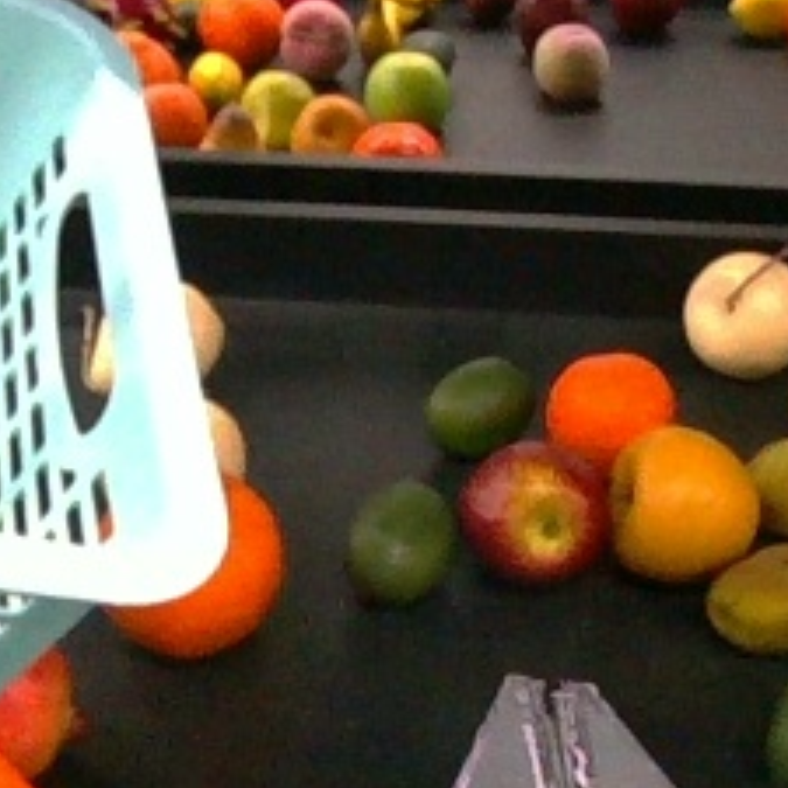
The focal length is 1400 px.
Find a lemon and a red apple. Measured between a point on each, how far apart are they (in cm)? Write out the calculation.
Lemon: pixel (761, 8), depth: about 193.6 cm
Red apple: pixel (537, 499), depth: about 77.8 cm
Difference in the image plane: about 73.8 cm
Depth difference = 193.6 - 77.8 = 115.8 cm
Straight-line distance = sqrt(difference in the image plane^2 + depth difference^2) = sqrt(73.8^2 + 115.8^2) = 137.3 cm
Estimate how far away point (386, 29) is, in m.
1.736
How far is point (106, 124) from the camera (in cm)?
50.8
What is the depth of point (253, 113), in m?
1.434
